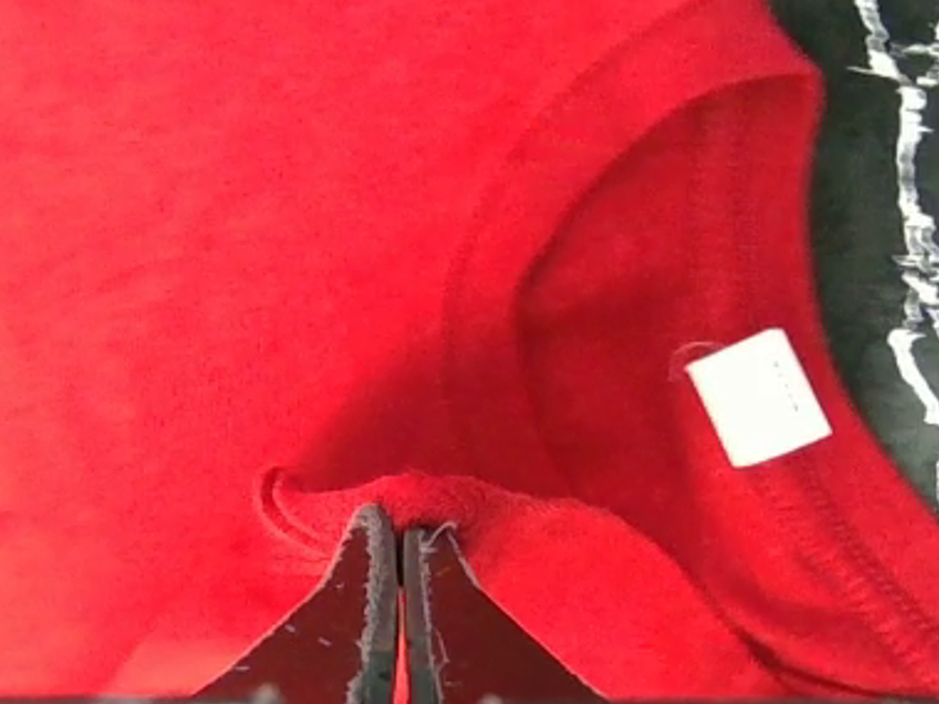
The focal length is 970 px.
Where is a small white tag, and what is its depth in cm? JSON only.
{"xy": [756, 395], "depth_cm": 21.3}
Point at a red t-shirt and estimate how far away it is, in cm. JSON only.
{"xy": [130, 192], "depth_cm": 27.2}
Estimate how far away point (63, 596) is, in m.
0.306
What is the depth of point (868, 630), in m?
0.218
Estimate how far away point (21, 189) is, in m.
0.285
